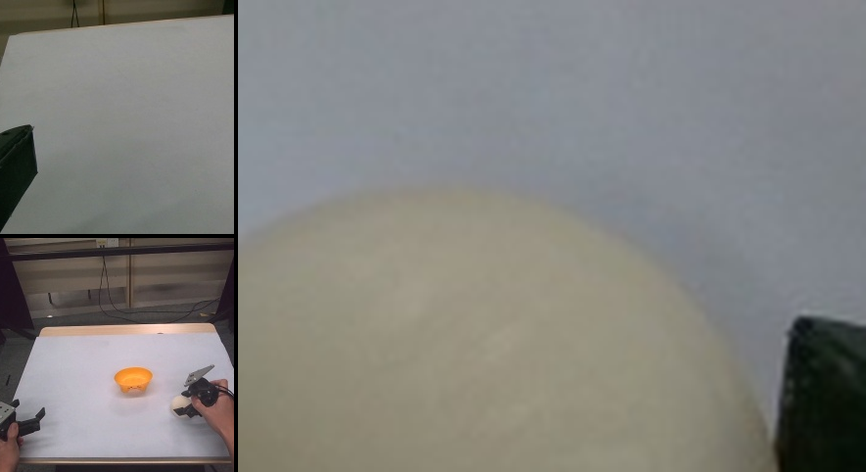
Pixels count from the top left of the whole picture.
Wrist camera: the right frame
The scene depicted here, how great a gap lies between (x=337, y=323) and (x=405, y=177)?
60 mm

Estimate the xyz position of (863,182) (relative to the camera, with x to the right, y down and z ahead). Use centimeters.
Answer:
(3.8, -0.6, 14.5)

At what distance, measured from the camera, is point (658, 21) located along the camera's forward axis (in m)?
0.15

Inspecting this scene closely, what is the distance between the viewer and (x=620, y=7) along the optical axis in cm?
15.2

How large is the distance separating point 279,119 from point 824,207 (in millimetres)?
72

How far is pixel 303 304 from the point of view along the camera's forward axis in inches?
3.26

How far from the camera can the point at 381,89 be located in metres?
0.14

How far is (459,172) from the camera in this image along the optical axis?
0.14m

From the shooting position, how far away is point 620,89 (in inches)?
5.80

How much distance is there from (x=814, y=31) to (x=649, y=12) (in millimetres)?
22

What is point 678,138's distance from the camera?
145 mm

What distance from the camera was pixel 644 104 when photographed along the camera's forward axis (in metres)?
0.15

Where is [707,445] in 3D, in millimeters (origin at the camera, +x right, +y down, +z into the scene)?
(12, 17, 88)

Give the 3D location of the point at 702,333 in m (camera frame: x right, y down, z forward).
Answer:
(0.012, 0.008, 0.095)

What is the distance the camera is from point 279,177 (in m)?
0.14
